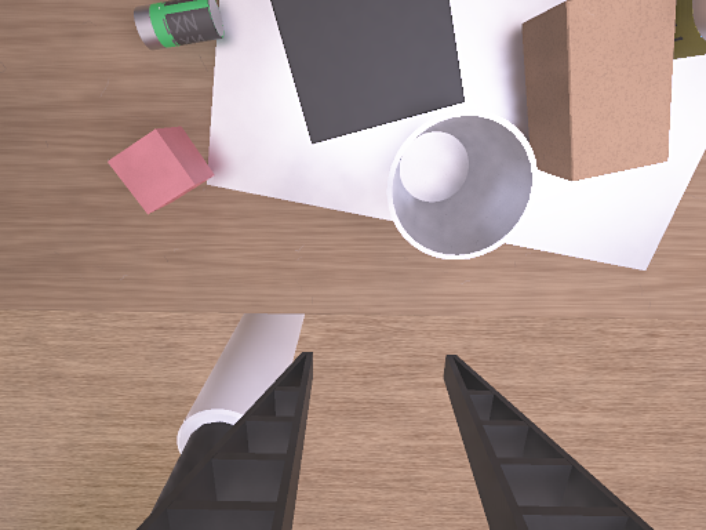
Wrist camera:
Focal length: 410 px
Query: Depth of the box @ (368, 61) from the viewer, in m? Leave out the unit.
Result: 0.226
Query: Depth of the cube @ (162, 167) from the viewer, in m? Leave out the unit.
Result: 0.281
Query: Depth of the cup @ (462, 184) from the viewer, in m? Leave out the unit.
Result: 0.321
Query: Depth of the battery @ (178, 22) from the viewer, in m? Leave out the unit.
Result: 0.264
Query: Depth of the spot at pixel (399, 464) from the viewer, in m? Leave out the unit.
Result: 1.237
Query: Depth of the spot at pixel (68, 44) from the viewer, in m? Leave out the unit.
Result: 0.294
